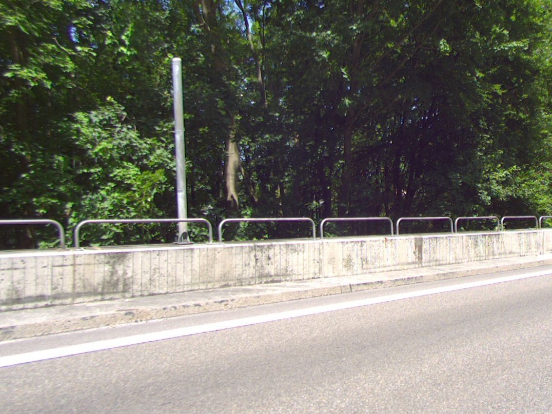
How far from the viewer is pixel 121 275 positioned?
718 centimetres

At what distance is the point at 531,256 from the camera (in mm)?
12619

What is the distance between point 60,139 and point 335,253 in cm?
728

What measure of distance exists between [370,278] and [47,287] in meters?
5.17

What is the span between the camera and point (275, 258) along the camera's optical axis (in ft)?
28.1

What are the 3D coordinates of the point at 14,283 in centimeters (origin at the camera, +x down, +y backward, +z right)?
(91, -653, -319)

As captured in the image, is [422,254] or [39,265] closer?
[39,265]

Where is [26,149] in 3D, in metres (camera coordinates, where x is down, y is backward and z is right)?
(-1.29, -12.24, -5.74)

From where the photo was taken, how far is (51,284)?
6739 mm

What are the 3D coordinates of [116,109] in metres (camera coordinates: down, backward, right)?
(-2.37, -12.84, -3.93)

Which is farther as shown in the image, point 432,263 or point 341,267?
point 432,263

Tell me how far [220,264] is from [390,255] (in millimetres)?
3901

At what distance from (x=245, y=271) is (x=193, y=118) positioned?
567 cm

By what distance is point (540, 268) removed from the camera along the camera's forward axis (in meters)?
11.2

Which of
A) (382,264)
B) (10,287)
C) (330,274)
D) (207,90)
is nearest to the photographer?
(10,287)

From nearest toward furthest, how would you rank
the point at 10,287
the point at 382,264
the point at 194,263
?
the point at 10,287 → the point at 194,263 → the point at 382,264

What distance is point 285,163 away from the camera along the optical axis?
1762cm

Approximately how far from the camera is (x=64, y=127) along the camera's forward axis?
12359mm

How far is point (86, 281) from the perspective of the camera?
22.8 feet

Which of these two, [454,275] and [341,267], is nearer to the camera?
[341,267]

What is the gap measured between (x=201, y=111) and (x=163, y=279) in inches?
256

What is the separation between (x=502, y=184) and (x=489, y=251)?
834cm

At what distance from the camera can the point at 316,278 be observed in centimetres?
890
